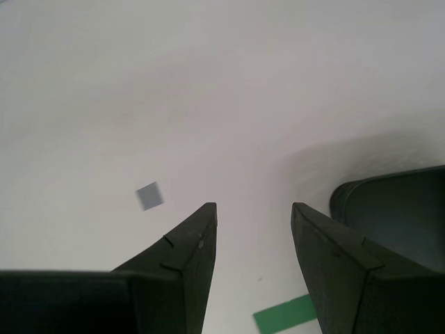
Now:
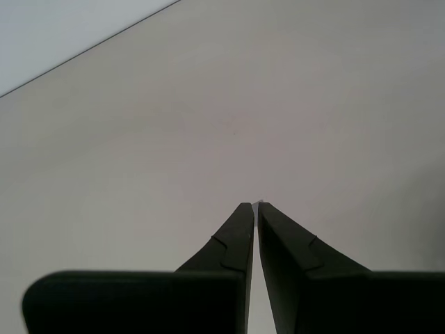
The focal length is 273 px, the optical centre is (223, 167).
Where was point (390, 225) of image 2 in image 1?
[273, 198]
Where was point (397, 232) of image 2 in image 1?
[278, 205]
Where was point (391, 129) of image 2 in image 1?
[277, 104]
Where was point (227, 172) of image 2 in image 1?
[121, 150]
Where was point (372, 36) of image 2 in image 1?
[264, 10]
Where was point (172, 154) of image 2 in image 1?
[65, 132]
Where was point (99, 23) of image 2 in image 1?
out of view
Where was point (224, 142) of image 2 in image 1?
[119, 119]
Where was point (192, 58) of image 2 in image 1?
[86, 28]
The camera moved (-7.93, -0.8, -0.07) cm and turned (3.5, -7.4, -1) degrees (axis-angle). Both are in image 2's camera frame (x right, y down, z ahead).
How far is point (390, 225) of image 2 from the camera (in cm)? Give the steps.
Match in image 1: (273, 198)
Lens distortion: small
Corrected for the turn = (273, 198) rotated by (-3.5, 7.4, 1) degrees = (310, 218)
Parallax in x = 310 - 390 = -80 px
Pixels from centre = 310 - 223 = 87 px
Depth = (focal length × move right - pixels from centre × move ahead) / parallax = (273 × (-7.93) - 87 × (-0.07)) / (-80) = (-2164.89 - (-6.09)) / (-80) = -2158.8 / (-80) = 27.0 cm
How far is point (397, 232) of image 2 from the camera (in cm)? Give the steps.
Match in image 1: (278, 205)
Lens distortion: small
Corrected for the turn = (278, 205) rotated by (-3.5, 7.4, 1) degrees = (316, 225)
Parallax in x = 316 - 397 = -81 px
Pixels from centre = 316 - 223 = 93 px
Depth = (focal length × move right - pixels from centre × move ahead) / parallax = (273 × (-7.93) - 93 × (-0.07)) / (-81) = (-2164.89 - (-6.51)) / (-81) = -2158.38 / (-81) = 26.6 cm
